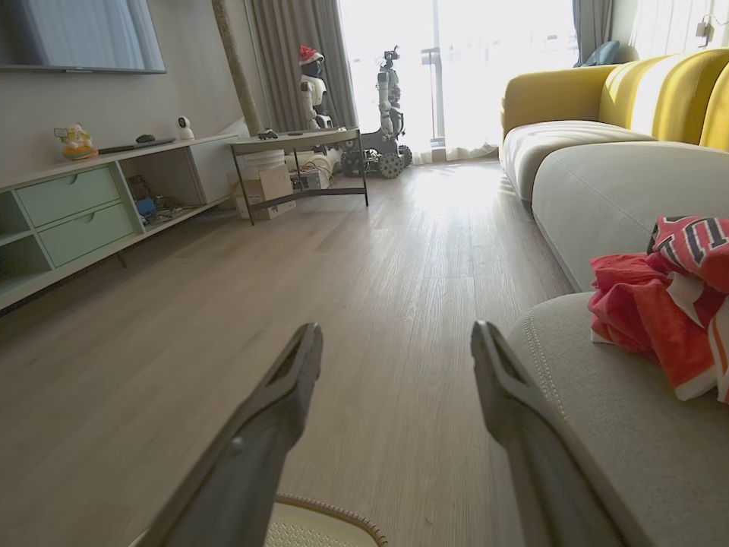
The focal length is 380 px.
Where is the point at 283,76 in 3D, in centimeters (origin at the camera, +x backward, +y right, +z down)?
(-370.6, -77.8, -190.4)

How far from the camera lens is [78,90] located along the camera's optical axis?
194.9 centimetres

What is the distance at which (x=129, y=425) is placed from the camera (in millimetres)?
903

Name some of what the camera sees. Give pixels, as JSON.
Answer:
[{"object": "small table", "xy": [304, 152]}]

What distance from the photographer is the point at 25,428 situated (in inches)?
37.47

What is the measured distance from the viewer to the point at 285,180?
259.4 cm

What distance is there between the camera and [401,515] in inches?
23.45

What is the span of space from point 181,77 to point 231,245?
4.617ft

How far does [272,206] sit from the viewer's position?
8.054ft

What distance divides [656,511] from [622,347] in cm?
14.6

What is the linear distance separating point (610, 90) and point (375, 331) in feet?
7.365

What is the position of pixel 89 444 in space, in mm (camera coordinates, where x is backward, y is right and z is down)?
(-865, -606, 378)

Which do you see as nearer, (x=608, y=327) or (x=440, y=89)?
(x=608, y=327)

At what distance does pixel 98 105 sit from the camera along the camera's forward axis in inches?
80.53

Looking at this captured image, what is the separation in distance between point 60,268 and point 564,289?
1.812 m

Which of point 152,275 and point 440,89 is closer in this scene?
point 152,275

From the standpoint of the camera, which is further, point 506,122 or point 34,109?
point 506,122

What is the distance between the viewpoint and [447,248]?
63.83 inches
